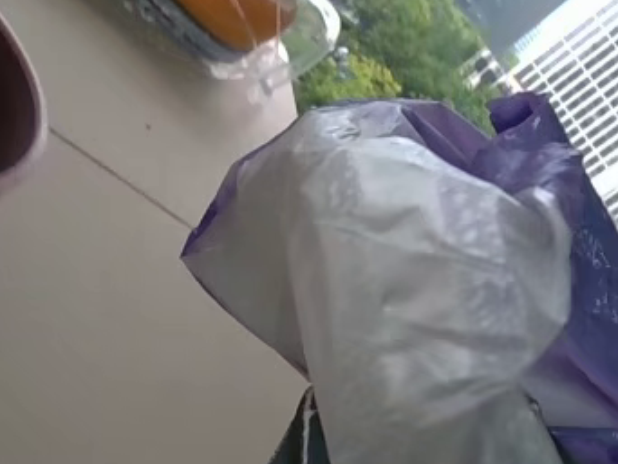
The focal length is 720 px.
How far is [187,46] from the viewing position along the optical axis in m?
0.52

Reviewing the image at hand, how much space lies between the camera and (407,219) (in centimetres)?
7.1

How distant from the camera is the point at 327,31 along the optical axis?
0.56 metres

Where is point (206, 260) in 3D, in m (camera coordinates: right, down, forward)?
(-0.015, 0.004, 0.108)

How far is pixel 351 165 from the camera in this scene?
0.08 metres

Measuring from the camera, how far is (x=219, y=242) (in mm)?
104

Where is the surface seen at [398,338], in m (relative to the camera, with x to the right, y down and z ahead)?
(0.008, 0.010, 0.063)

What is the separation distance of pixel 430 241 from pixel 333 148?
0.068ft

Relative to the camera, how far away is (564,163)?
92 mm

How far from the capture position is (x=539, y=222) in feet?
0.25

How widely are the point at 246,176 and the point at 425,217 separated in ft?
0.12

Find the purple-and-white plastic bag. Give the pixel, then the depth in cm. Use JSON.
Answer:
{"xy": [477, 295], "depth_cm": 6.5}

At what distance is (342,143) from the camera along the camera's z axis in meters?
0.09
